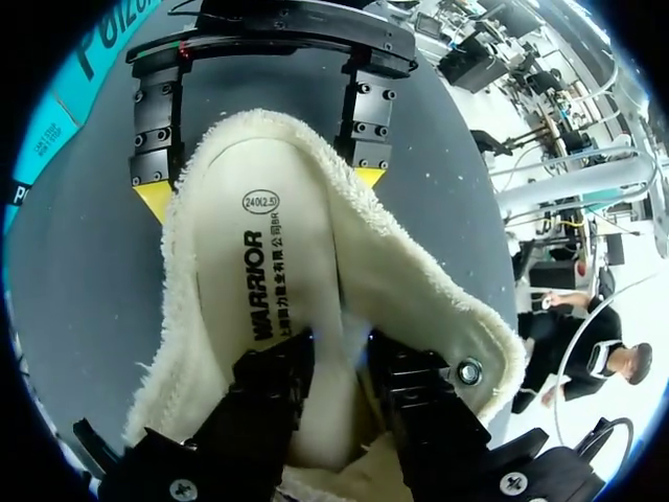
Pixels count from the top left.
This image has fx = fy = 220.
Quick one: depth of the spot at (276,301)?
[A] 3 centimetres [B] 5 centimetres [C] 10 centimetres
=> C
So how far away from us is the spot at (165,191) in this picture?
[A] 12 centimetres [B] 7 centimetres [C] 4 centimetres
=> B
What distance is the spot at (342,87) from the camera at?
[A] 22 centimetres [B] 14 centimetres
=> B
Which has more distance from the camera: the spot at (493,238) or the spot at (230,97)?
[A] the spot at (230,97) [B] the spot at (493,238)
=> B
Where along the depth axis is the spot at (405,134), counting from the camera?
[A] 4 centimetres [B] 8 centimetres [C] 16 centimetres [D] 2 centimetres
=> C
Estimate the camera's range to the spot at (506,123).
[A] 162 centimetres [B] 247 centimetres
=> A
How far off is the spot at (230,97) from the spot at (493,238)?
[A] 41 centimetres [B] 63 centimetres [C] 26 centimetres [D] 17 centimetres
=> C
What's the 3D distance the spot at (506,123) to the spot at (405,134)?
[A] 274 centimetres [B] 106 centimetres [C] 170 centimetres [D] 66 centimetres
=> A
